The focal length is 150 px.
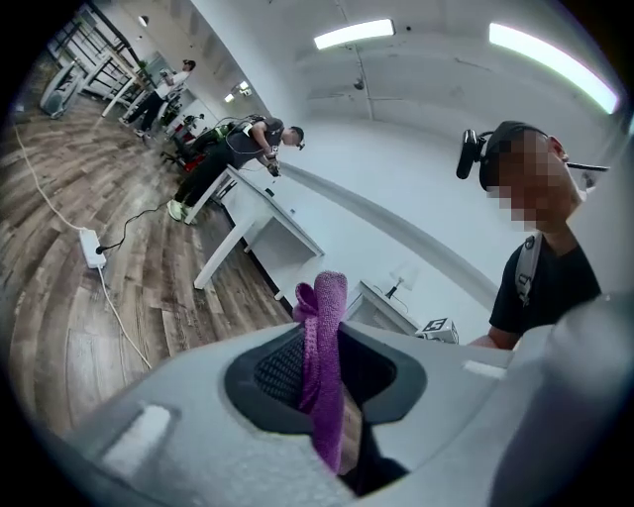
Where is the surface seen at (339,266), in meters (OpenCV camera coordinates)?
(0.203, 0.175, 1.474)

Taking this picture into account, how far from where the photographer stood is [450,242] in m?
1.048

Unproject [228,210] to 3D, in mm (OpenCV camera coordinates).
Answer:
(-1851, -797, 2750)

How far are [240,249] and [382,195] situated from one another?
1.918 meters

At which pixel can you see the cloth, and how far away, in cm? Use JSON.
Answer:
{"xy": [323, 349], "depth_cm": 9.2}

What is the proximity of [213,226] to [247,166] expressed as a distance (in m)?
2.164

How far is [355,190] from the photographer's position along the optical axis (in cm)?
160.0

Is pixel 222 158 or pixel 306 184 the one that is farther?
pixel 306 184

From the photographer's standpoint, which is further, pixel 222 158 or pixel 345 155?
pixel 345 155

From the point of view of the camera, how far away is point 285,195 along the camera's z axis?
2192 mm

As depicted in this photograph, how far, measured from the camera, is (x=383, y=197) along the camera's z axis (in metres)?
1.438

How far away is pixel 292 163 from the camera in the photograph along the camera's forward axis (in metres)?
2.243

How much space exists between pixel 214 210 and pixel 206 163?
152.4 centimetres

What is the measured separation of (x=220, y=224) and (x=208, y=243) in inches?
35.18

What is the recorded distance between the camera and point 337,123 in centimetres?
231.7

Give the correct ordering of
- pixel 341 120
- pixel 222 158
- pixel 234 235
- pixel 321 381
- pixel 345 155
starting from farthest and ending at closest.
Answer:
1. pixel 341 120
2. pixel 345 155
3. pixel 222 158
4. pixel 234 235
5. pixel 321 381

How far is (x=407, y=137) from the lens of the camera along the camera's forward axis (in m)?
1.626

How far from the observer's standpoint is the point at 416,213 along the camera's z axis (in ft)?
4.105
